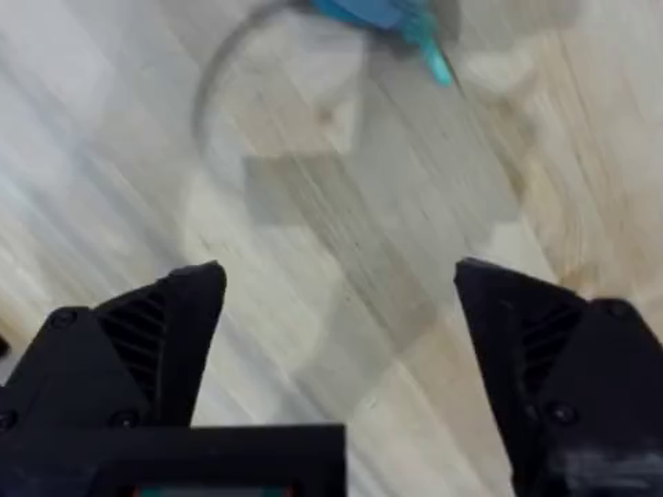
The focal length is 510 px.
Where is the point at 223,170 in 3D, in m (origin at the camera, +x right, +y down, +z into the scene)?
(-0.075, -0.054, 0.351)

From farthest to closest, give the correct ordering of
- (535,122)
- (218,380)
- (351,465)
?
(351,465) > (218,380) > (535,122)

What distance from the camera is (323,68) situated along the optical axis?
1.047 ft

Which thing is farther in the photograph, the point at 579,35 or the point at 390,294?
the point at 390,294

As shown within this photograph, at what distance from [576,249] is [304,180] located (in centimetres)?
20.6

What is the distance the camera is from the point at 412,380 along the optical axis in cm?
42.9

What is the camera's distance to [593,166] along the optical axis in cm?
34.2

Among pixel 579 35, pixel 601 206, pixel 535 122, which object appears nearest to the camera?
pixel 579 35

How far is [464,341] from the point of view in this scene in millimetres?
410

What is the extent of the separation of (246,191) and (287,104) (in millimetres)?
68

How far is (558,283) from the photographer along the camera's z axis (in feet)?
1.256

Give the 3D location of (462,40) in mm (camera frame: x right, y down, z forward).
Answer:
(81, -129, 309)

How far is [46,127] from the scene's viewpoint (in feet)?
1.121

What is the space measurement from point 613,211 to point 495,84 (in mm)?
129

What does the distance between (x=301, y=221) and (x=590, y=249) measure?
0.699 feet

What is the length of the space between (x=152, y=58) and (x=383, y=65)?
146mm

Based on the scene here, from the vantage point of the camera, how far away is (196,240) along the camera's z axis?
1.235 feet

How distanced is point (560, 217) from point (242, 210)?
0.747 ft

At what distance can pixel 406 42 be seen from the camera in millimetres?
311

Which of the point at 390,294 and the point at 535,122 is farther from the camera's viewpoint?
the point at 390,294

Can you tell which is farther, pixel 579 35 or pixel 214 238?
pixel 214 238

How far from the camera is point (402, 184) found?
35.2 centimetres

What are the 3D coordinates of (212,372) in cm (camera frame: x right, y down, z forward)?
(-10.1, 10.5, 43.2)
